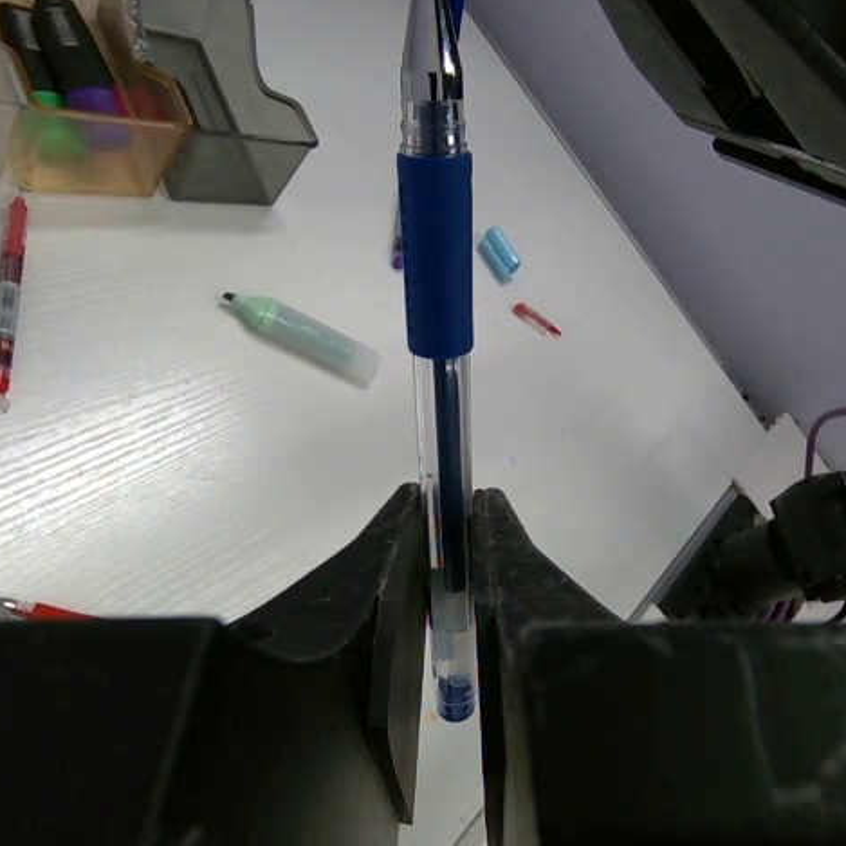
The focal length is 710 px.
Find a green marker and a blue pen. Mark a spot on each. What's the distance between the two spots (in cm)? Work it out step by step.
Green marker: pixel (287, 327), depth ≈ 42.8 cm
Blue pen: pixel (435, 159), depth ≈ 9.2 cm
Offset across the image ≈ 11.3 cm
Depth offset = 42.8 − 9.2 = 33.6 cm
Distance = √(offset across the image² + depth offset²) = √(11.3² + 33.6²) = 35.4 cm
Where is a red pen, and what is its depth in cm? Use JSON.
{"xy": [8, 294], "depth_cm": 33.8}
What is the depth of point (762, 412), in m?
0.832
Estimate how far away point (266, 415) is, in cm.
40.3
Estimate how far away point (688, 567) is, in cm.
56.9
